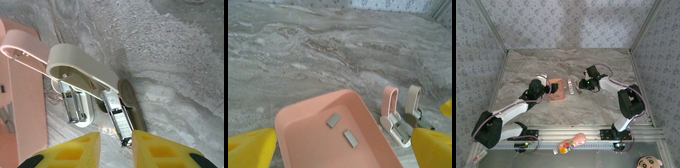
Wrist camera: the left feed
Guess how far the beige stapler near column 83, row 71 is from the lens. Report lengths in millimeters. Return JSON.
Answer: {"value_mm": 90}
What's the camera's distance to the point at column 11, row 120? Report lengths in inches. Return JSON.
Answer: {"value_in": 9.5}
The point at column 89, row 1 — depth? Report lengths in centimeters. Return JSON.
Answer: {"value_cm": 15.0}
